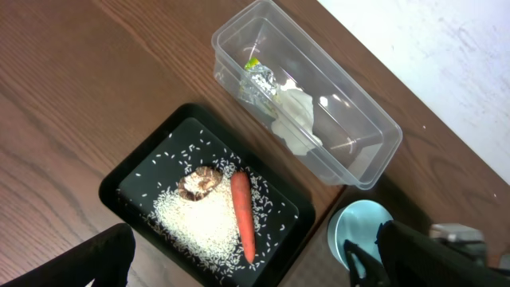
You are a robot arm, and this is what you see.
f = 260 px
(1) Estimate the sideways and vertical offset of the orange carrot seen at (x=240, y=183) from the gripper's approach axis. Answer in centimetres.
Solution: 2.5 left and 15.4 down
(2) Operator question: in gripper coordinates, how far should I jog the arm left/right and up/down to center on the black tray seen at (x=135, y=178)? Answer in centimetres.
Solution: 17.7 left and 14.0 down
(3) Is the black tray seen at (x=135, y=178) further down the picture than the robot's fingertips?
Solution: no
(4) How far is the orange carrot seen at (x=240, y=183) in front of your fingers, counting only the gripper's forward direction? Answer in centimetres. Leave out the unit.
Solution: 25.4
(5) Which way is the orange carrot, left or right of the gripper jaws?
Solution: left
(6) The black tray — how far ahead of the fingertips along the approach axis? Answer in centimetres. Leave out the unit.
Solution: 24.5
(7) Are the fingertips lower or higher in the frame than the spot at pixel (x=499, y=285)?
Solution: higher
